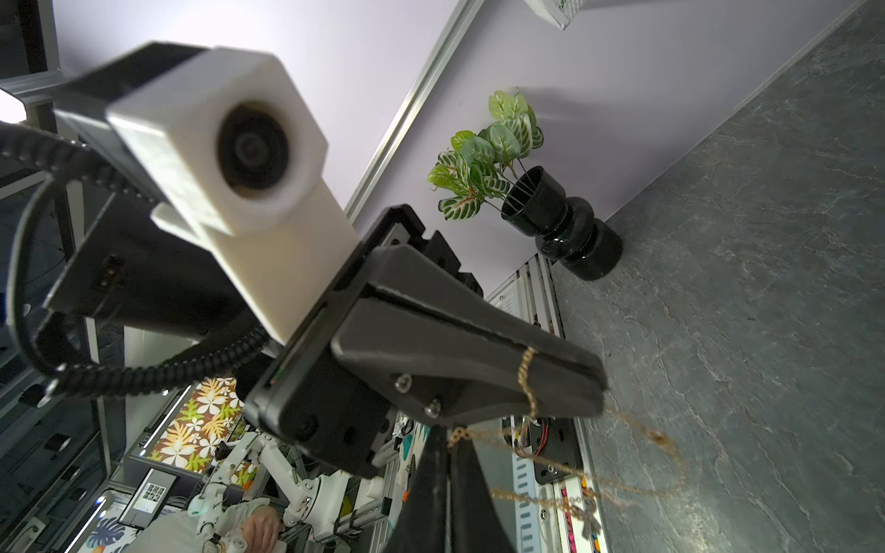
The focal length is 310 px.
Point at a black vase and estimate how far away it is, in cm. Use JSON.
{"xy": [576, 240], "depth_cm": 46.5}
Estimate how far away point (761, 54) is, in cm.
43.3
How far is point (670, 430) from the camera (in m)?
0.322
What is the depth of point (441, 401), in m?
0.120
